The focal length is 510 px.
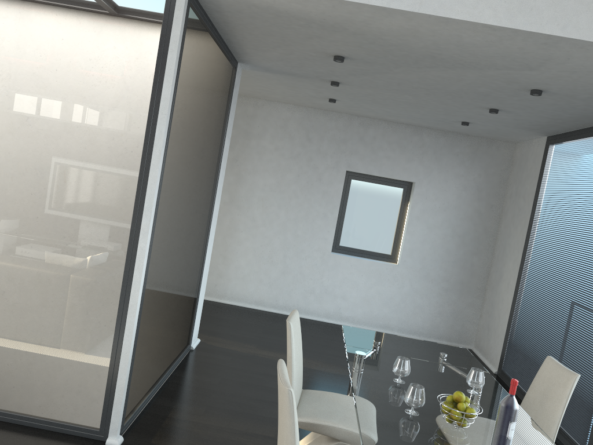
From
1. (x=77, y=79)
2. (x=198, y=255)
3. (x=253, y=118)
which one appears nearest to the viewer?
(x=77, y=79)

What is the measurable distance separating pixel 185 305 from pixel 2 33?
2.35m

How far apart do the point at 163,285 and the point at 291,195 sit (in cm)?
336

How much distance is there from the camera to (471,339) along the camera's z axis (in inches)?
264

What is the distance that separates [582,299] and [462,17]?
2.83 meters

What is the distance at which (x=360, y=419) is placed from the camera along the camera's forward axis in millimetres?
2271

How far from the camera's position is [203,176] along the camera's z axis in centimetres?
412

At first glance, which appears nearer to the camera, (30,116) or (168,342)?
(30,116)

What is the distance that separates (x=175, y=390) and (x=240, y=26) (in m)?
2.71

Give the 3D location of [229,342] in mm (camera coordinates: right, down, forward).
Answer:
(-686, 1226, 5265)

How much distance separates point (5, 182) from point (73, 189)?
1.32 feet

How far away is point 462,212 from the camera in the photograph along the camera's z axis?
6591 millimetres

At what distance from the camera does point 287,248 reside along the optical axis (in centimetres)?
672

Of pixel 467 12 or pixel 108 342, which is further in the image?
pixel 108 342

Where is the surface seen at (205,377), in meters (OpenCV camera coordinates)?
(-0.76, 1.29, 4.27)

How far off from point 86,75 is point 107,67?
0.13 m

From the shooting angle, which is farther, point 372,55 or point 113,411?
point 372,55

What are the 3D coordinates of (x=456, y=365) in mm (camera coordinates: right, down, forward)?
(1033, 928, 3324)

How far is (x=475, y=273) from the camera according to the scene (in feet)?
21.8

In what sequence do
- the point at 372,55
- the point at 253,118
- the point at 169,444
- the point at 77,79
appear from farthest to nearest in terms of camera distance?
the point at 253,118 → the point at 372,55 → the point at 169,444 → the point at 77,79

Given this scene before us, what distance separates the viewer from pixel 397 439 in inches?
84.5

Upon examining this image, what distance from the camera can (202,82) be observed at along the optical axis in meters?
3.57

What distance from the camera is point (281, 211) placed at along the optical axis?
669 cm
